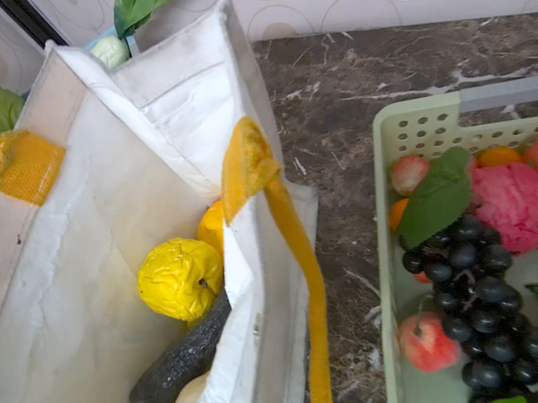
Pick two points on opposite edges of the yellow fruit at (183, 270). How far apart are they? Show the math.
Physical size ≈ 6.3 cm
Edge pixels: (168, 316), (193, 240)
Apparent size = √((193 - 168)² + (316 - 240)²) = 80 px
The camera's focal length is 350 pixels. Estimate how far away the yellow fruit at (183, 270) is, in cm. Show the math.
Depth = focal length × physical size / apparent size = 350 × 6.3 / 80 = 27.6 cm
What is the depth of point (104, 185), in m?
0.258
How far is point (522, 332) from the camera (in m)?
0.225
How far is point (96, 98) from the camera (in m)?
0.241
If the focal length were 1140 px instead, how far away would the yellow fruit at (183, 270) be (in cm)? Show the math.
Depth = focal length × physical size / apparent size = 1140 × 6.3 / 80 = 89.8 cm
